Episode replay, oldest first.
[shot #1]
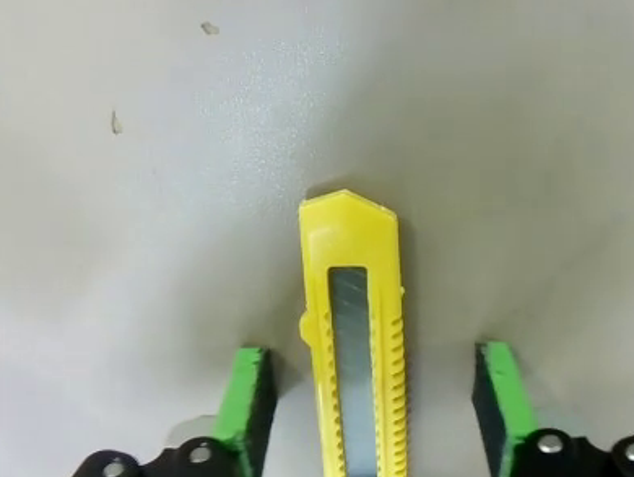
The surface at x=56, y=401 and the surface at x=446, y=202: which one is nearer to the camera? the surface at x=446, y=202
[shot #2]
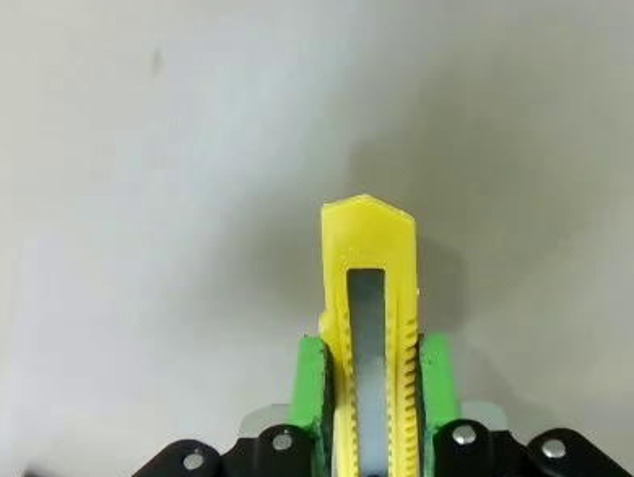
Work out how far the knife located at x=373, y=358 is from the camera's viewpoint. 0.133 meters
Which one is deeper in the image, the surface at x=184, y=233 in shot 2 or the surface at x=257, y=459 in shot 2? the surface at x=184, y=233 in shot 2
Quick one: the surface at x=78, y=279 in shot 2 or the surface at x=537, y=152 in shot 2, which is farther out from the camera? the surface at x=78, y=279 in shot 2
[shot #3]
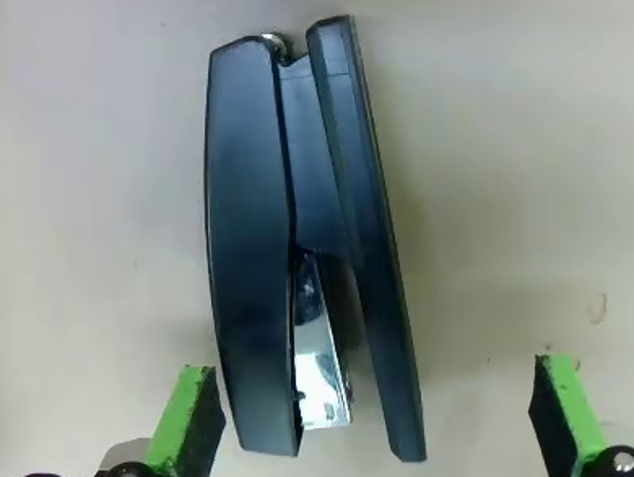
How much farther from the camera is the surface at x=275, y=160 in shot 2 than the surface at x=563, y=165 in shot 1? 0.030 meters
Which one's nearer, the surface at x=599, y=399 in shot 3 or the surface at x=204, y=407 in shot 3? the surface at x=204, y=407 in shot 3
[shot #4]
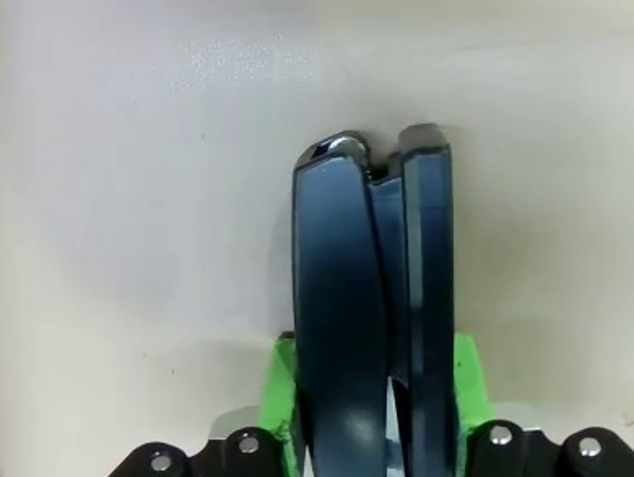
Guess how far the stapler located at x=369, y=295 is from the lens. 0.121 meters
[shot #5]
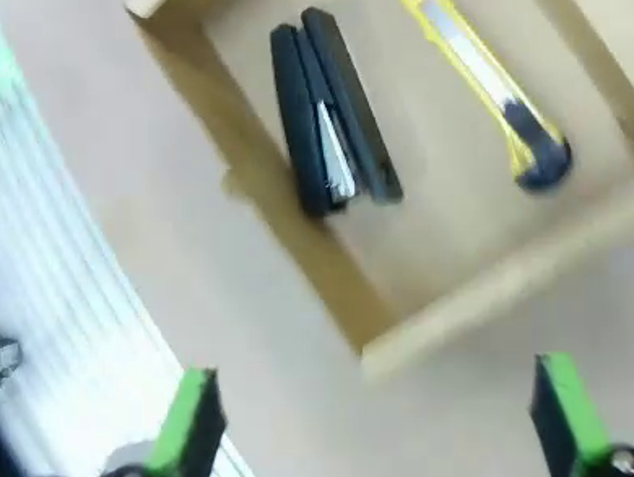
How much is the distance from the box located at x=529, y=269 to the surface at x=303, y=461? 0.241 meters
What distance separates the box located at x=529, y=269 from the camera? 0.247 meters
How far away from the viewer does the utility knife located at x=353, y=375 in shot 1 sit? 0.154 meters
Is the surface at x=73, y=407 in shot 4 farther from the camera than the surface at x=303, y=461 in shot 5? no
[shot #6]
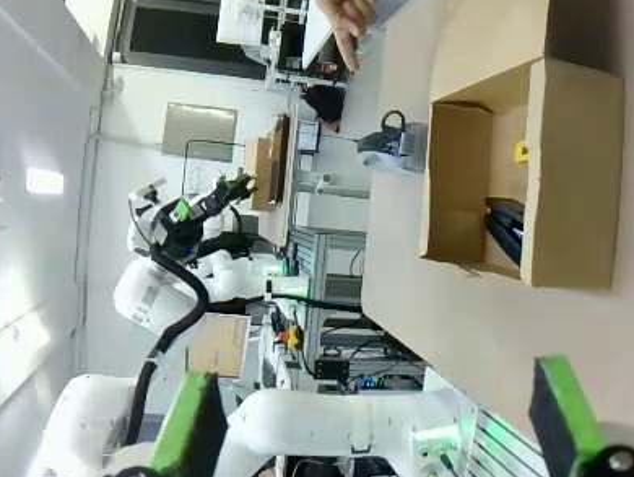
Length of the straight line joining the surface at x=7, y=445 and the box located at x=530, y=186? 4.241 meters
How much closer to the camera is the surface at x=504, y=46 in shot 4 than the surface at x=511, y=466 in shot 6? 0.660 meters
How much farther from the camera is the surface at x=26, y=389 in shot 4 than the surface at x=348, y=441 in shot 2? 0.039 meters
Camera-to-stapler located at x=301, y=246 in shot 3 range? 0.140 meters
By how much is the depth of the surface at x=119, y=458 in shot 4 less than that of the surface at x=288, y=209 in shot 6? 2.296 meters
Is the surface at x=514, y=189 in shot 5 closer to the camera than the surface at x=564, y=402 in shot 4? no
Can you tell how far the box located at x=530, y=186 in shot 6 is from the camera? 0.438 meters
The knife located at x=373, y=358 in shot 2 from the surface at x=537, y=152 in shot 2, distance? 0.076 meters
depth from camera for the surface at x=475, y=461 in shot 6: 0.895 meters
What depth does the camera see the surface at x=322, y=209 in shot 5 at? 0.344 meters
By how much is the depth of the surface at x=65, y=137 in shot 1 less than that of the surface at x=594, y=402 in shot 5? 0.185 meters
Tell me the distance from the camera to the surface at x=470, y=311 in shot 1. 0.150 meters
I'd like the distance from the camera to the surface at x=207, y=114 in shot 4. 0.143 meters
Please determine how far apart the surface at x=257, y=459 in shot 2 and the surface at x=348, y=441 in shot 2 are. 0.039 meters
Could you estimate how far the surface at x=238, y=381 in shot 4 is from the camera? 0.167 meters
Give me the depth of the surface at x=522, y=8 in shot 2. 0.142 meters
